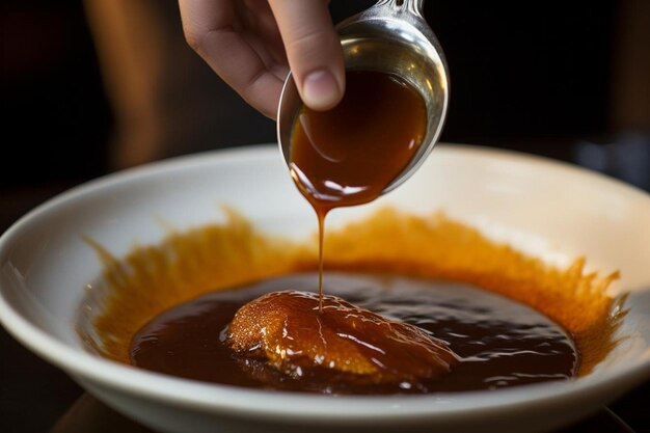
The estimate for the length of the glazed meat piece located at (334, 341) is 2.8 inches.
